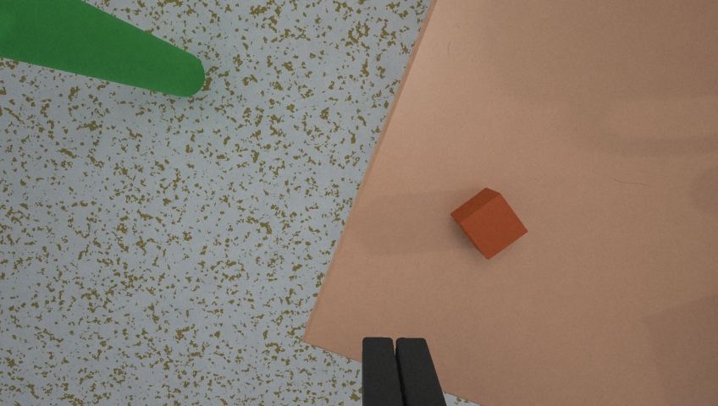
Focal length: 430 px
Query: Distance of the cube from the gripper fingertips?
Result: about 11.3 centimetres
Query: Looking at the image, is pixel (668, 227) situated on the gripper's left or right?
Result: right
Query: How much should the claw move across and up or down to aim at pixel (556, 178)?
Result: right by 10.7 centimetres / up by 4.7 centimetres
Query: Robot, is pixel (677, 385) under 45 centimetres from your finger tips?
Result: yes
Query: how far is pixel (556, 178) in front of gripper along the direction its pointing
Result: about 12.0 centimetres
